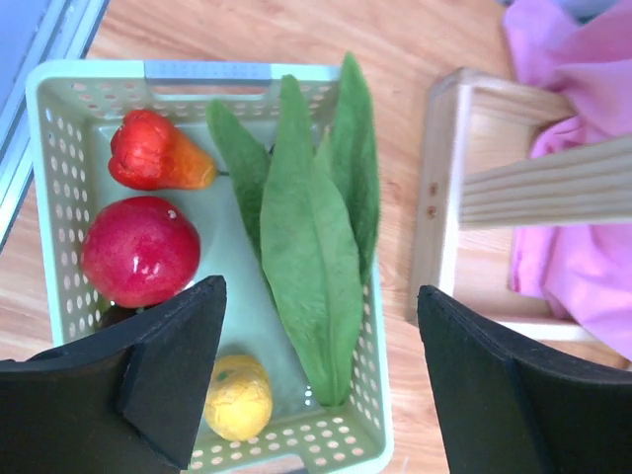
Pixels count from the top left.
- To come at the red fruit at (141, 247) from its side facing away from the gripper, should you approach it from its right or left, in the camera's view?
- left
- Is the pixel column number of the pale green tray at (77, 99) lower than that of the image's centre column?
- yes
